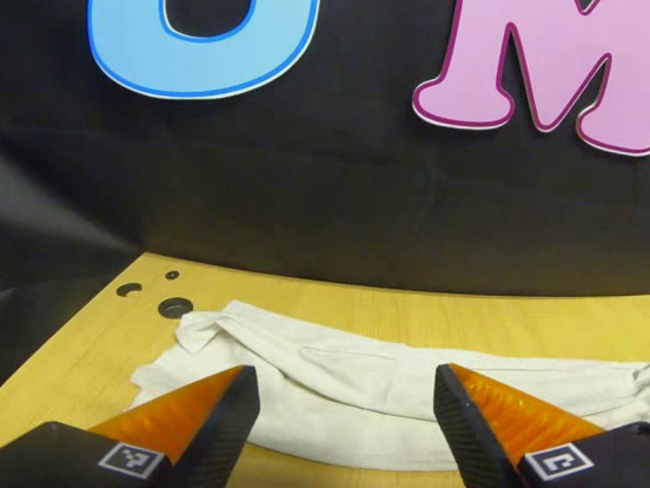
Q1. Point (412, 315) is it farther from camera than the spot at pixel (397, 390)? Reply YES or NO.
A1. YES

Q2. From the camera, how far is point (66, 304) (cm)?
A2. 62.6 centimetres

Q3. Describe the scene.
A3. A piece of off-white fabric lies loosely folded on a light wooden surface, with two orange and black gripper fingers spread apart in front of it. Behind is a black backdrop with parts of large blue and pink cut-out letters on it.

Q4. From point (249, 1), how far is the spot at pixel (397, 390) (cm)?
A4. 52.9 centimetres

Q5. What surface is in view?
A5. It is a light wood-coloured tabletop with a few round holes or fittings near one corner.

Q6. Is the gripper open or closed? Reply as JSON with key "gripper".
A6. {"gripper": "open"}

